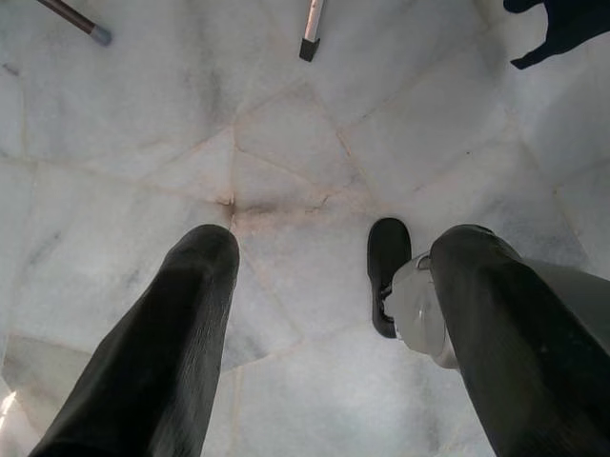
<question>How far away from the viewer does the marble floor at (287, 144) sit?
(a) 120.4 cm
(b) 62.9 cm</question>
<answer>b</answer>
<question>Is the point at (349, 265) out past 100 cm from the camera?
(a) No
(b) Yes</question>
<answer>a</answer>
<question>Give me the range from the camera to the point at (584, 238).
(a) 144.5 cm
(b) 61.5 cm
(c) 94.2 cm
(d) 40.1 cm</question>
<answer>b</answer>
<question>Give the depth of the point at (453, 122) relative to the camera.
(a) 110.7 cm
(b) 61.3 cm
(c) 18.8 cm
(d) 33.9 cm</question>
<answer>b</answer>
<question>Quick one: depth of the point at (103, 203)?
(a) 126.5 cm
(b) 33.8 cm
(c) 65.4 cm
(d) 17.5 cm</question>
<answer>c</answer>
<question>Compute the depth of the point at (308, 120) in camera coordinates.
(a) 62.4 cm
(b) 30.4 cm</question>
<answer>a</answer>
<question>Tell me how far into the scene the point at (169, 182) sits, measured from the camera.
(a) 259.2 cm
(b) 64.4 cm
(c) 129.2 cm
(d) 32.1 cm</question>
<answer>b</answer>
